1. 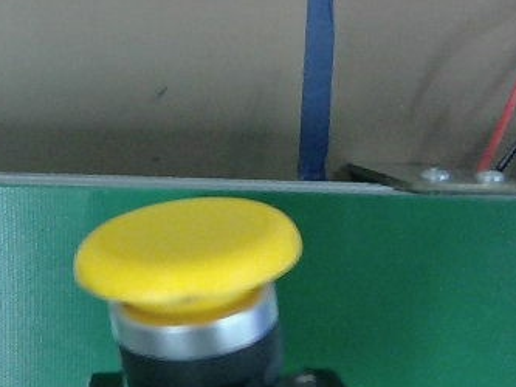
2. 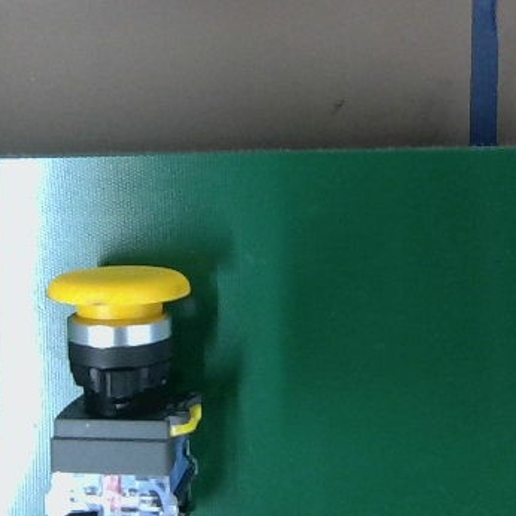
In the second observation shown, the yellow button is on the left.
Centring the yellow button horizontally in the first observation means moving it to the right.
